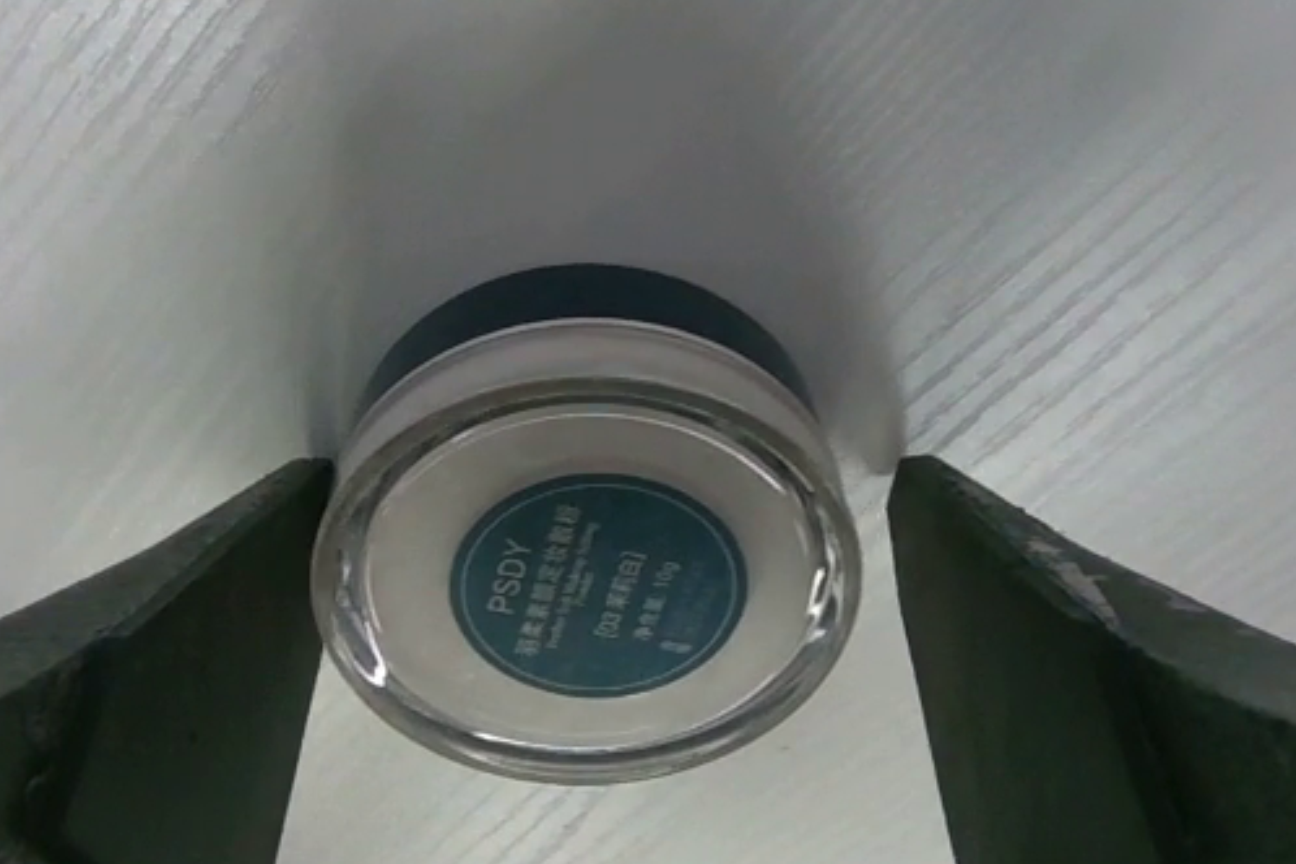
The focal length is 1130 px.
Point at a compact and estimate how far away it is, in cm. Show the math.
Pixel: (589, 573)
Opposite edges: (324, 524), (852, 524)
Apparent size = 852 − 324 = 528 px
Physical size ≈ 5.9 cm
Depth = focal length × physical size ÷ apparent size = 1130 × 5.9 ÷ 528 = 12.6 cm
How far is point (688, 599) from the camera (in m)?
0.132
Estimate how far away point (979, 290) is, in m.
0.141
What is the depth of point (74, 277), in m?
0.134
